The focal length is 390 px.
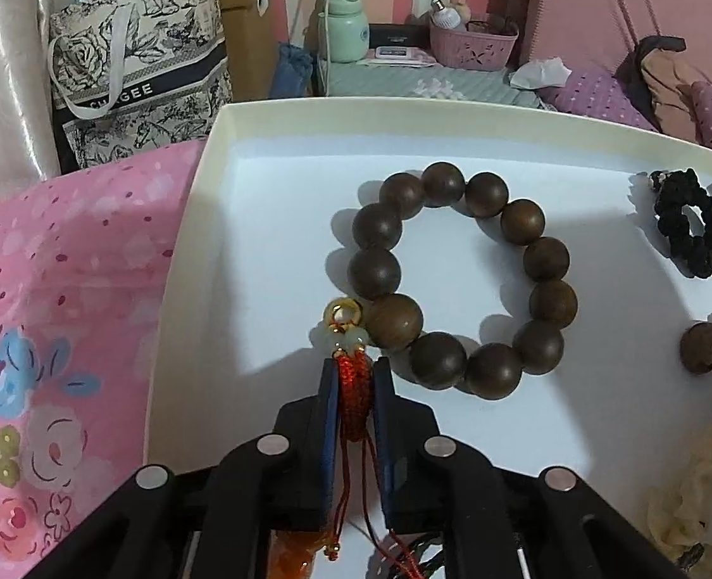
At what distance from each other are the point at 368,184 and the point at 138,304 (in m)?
0.111

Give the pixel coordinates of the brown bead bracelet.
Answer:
[538, 258]

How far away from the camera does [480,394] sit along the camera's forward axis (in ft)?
0.402

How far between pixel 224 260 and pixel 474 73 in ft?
2.674

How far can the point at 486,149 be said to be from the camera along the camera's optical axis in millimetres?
173

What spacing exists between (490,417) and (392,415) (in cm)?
5.5

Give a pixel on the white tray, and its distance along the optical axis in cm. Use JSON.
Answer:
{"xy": [259, 227], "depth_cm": 15.9}

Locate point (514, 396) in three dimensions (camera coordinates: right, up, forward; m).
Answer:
(0.057, -0.039, 0.129)

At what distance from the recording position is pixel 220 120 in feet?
0.485

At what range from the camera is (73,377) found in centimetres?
12.4

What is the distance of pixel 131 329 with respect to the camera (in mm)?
136

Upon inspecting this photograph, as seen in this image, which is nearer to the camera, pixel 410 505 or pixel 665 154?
pixel 410 505

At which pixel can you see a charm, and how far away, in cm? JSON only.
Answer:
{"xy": [355, 404], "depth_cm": 11.3}

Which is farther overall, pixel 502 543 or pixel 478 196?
pixel 478 196

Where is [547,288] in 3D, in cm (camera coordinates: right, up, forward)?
(7.0, 0.0, 13.2)

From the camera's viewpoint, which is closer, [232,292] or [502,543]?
[502,543]

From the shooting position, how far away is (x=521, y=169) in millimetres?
177

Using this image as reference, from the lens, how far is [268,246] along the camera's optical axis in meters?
0.155

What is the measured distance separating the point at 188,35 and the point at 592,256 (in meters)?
0.488

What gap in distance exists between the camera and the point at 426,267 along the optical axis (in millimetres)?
152
